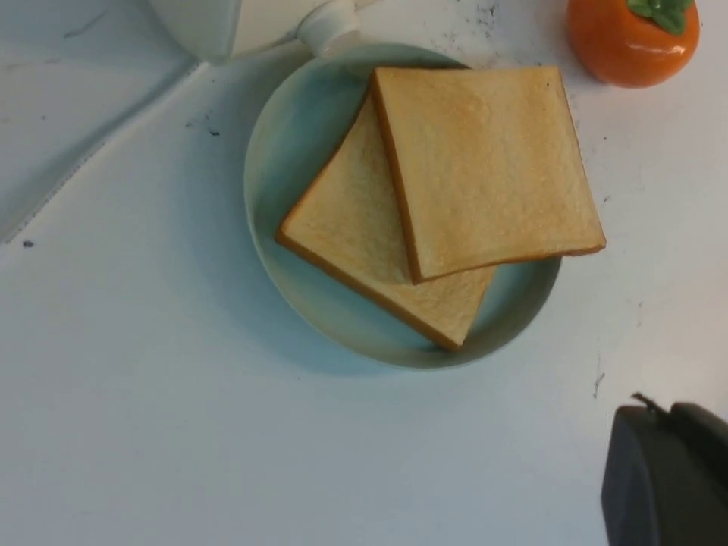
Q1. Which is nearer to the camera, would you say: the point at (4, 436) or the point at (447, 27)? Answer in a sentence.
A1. For the point at (4, 436) versus the point at (447, 27), closer to the camera is the point at (4, 436).

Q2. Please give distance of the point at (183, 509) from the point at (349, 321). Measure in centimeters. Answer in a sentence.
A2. The real-world distance between the point at (183, 509) and the point at (349, 321) is approximately 11.7 centimetres.

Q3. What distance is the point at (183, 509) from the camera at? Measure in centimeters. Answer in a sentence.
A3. The point at (183, 509) sits 30.9 centimetres from the camera.

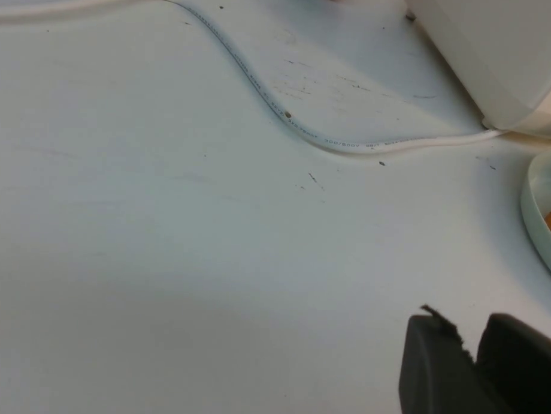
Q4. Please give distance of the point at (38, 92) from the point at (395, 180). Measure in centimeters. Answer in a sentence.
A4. The real-world distance between the point at (38, 92) and the point at (395, 180) is approximately 21.3 centimetres.

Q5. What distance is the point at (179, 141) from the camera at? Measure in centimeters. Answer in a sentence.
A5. The point at (179, 141) sits 28.6 centimetres from the camera.

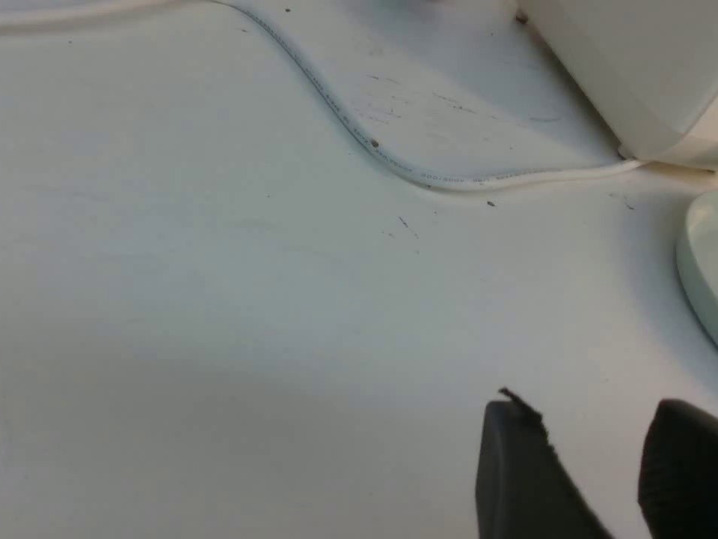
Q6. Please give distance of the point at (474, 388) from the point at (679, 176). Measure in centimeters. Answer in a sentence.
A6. The real-world distance between the point at (474, 388) and the point at (679, 176) is approximately 27.5 centimetres.

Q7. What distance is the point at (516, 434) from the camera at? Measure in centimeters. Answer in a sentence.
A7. The point at (516, 434) sits 10.2 centimetres from the camera.

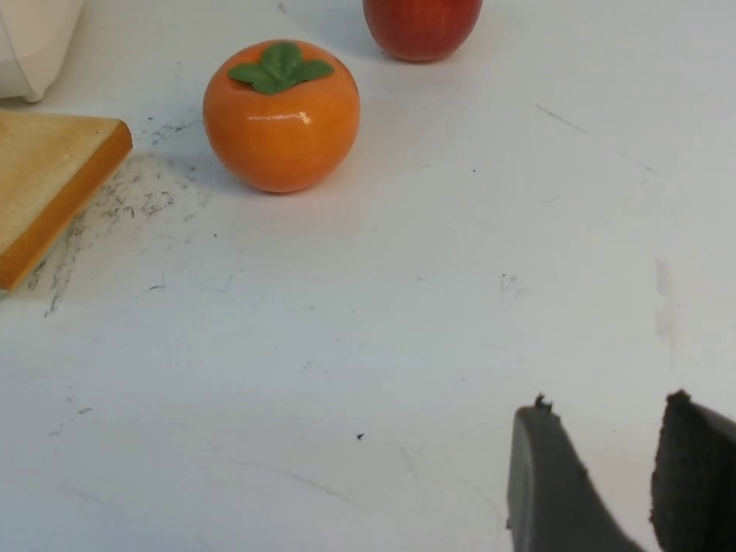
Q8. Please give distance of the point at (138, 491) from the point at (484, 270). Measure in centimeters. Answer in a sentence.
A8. The real-world distance between the point at (138, 491) and the point at (484, 270) is approximately 17.9 centimetres.

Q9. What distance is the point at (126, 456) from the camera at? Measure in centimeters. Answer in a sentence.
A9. The point at (126, 456) sits 25.5 centimetres from the camera.

